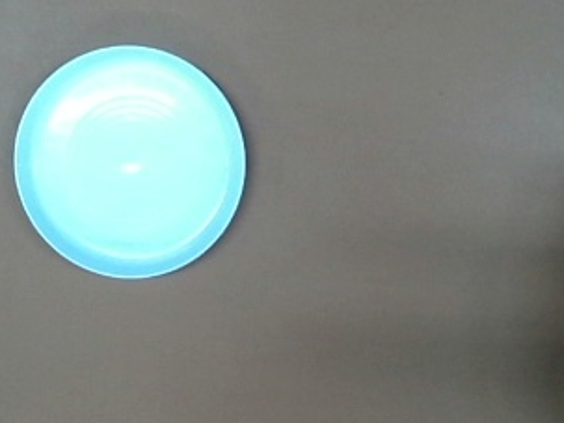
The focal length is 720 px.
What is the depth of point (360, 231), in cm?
60.4
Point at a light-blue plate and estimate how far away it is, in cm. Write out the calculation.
Position in the image: (127, 146)
Edges: (130, 47), (130, 278)
Apparent size = 278 - 47 = 231 px
True size ≈ 18.5 cm
Depth = focal length × true size / apparent size = 720 × 18.5 / 231 = 57.7 cm
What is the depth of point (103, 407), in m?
0.622
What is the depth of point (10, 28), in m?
0.583
